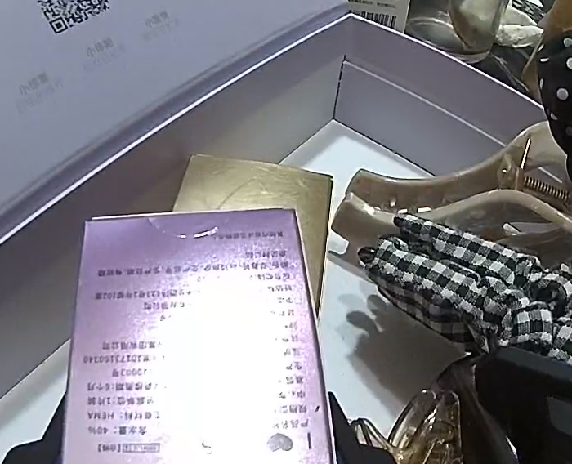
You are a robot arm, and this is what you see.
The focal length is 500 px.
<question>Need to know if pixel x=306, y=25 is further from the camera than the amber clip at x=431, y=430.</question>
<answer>yes</answer>
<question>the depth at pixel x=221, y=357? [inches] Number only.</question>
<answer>3.7</answer>
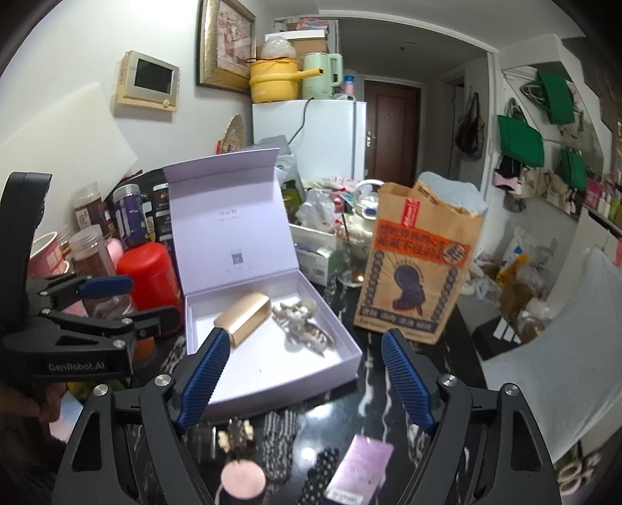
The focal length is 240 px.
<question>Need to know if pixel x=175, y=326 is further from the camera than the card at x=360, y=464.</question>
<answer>no</answer>
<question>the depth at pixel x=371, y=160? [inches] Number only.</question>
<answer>137.3</answer>
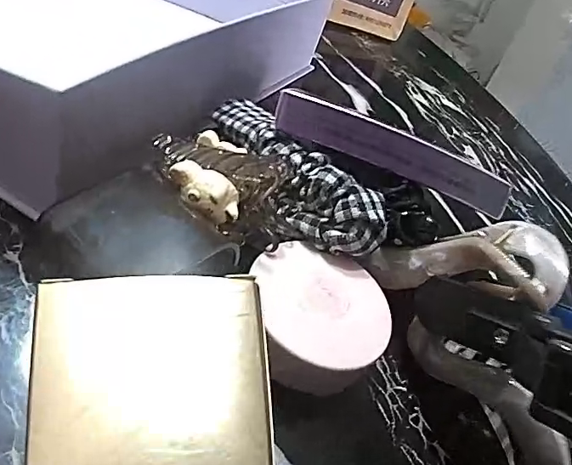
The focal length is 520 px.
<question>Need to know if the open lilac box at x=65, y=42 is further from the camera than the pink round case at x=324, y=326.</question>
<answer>yes</answer>
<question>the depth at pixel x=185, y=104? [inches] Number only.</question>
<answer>8.3</answer>
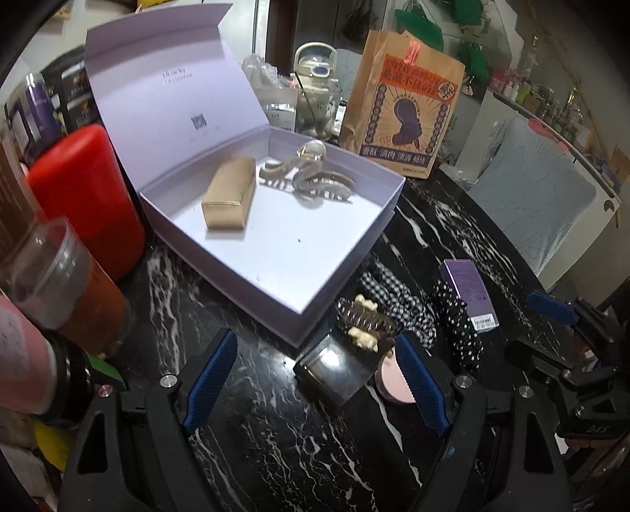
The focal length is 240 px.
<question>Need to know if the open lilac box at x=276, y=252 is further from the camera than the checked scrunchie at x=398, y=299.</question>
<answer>yes</answer>
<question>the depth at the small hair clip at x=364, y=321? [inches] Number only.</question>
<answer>6.8</answer>
